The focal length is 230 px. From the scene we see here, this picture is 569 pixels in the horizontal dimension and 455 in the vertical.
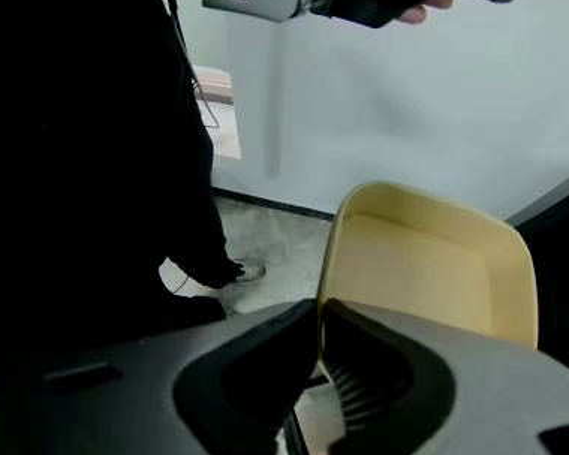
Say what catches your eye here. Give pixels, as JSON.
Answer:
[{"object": "tan open container", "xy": [439, 262]}]

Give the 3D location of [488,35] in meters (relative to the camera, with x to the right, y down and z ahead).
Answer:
(0.427, -0.398, 0.251)

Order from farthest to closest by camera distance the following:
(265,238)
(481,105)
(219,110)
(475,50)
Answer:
(265,238) → (219,110) → (481,105) → (475,50)

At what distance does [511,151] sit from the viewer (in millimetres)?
487

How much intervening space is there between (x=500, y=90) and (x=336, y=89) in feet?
1.456

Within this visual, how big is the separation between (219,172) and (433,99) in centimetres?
84.5

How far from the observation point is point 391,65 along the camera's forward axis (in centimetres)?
39.9

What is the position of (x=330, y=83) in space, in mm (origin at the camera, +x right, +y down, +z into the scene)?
(108, -362, 486)

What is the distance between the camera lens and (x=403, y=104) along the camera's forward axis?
484mm

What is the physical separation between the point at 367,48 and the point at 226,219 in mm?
948

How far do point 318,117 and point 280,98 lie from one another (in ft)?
0.401

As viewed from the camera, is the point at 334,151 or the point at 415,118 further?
the point at 334,151

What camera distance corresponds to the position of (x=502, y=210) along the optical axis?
61.5 cm

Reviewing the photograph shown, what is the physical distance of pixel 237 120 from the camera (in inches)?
26.06

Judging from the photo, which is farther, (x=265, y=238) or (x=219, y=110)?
(x=265, y=238)

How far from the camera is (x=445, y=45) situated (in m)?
0.314

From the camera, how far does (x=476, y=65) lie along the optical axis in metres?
0.322

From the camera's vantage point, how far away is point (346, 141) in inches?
25.84
